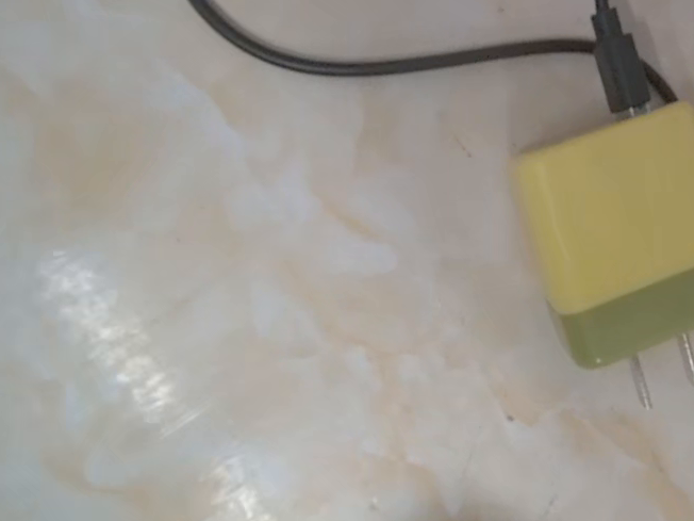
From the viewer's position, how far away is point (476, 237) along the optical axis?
0.160 meters

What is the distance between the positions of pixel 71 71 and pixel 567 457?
0.432ft

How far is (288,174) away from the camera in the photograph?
16.0 centimetres

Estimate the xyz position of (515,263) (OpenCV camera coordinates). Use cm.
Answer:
(3.9, 0.1, 16.1)

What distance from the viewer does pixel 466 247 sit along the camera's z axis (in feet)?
0.528

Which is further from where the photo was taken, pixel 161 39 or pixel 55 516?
pixel 55 516

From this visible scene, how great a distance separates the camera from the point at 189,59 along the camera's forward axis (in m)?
0.156

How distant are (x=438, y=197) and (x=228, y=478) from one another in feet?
0.239

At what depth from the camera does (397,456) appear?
0.562 feet

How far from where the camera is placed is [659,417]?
16.6cm

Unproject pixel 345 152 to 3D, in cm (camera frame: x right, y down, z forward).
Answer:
(0.1, -2.2, 15.8)

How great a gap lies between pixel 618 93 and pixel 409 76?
0.149 feet

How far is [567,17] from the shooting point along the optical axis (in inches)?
5.87

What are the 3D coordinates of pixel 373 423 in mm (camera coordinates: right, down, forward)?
(8, 34, 170)

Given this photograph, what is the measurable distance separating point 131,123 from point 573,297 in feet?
0.309

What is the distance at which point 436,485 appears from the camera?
0.565ft

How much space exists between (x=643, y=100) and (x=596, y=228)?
0.030 meters

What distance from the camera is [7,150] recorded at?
0.531 ft

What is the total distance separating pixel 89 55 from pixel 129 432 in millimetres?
72
